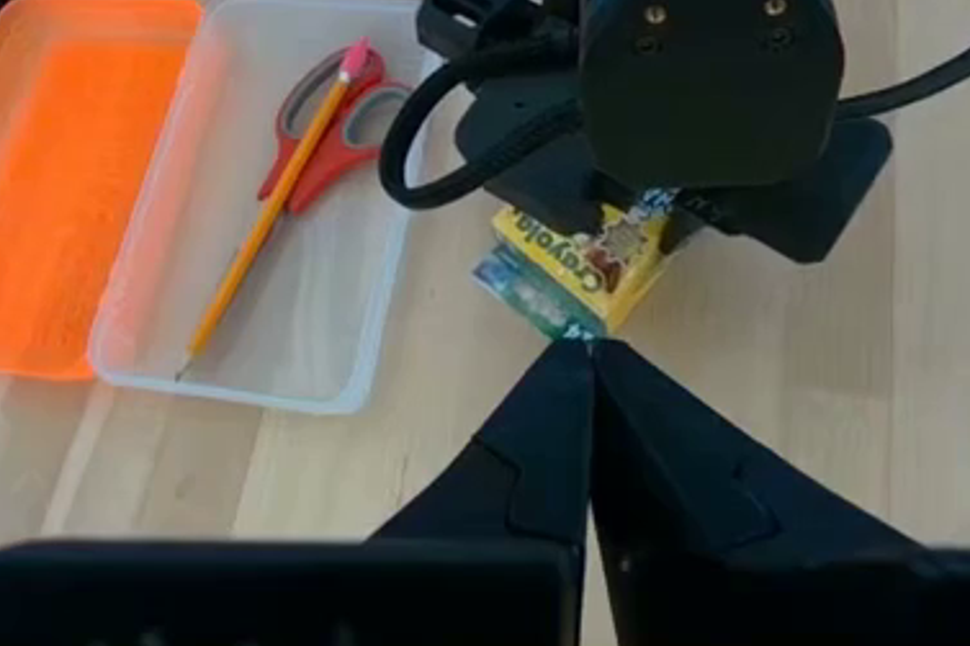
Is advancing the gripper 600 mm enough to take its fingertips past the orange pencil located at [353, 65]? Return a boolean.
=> true
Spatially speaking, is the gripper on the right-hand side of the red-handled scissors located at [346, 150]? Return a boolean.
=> true
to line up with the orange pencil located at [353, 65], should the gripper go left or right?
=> left
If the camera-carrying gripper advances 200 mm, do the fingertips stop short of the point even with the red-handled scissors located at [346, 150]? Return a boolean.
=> true
